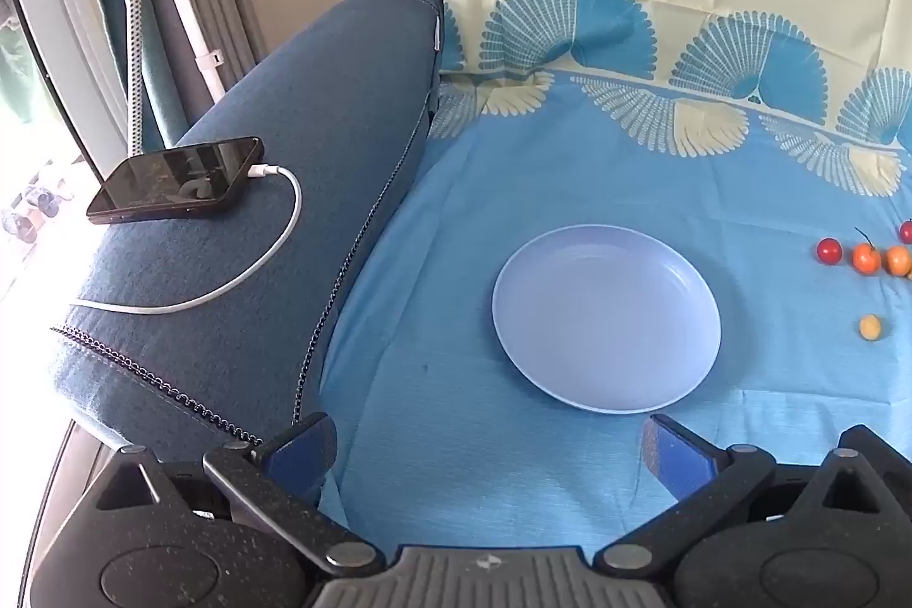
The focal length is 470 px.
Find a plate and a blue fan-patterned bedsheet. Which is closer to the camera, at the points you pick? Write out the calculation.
Plate: pixel (605, 316), depth ≈ 39.4 cm
Blue fan-patterned bedsheet: pixel (728, 160), depth ≈ 52.9 cm
Depths: 39.4 < 52.9
Closer: plate
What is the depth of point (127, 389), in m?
0.201
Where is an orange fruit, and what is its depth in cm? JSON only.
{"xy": [897, 260], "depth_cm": 40.3}
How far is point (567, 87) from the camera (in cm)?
58.3
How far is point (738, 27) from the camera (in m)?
0.517
